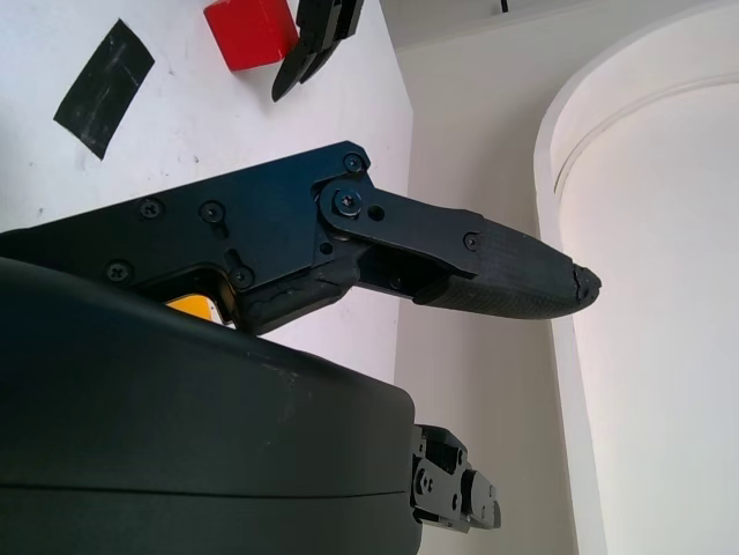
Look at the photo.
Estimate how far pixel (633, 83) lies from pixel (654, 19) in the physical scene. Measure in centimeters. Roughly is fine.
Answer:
37 centimeters
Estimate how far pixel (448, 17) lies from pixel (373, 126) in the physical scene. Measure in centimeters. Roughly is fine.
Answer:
106 centimeters
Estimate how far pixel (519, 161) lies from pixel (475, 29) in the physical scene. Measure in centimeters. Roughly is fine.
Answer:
59 centimeters
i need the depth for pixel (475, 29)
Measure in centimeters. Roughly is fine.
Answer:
148 centimeters
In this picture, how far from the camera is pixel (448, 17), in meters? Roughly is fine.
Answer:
1.55 meters
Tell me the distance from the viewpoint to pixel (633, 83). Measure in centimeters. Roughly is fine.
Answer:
104 centimeters
